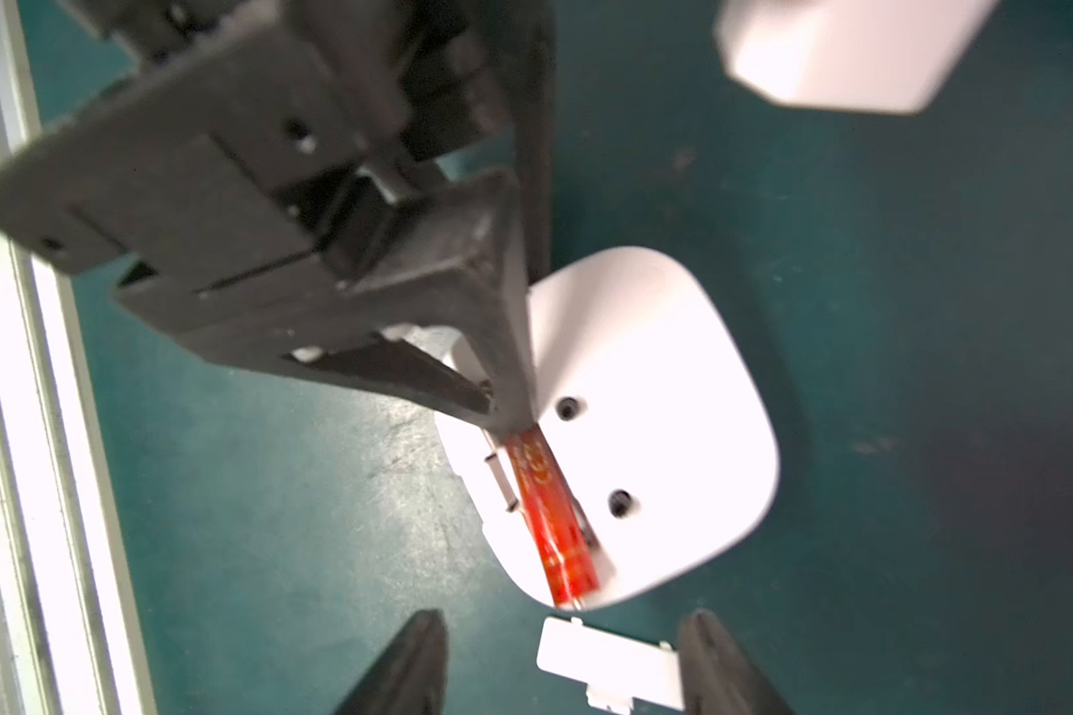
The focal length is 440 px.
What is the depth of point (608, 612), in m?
0.17
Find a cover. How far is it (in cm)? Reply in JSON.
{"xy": [612, 662], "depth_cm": 17.3}
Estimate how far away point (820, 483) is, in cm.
16.5
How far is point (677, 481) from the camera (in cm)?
13.5
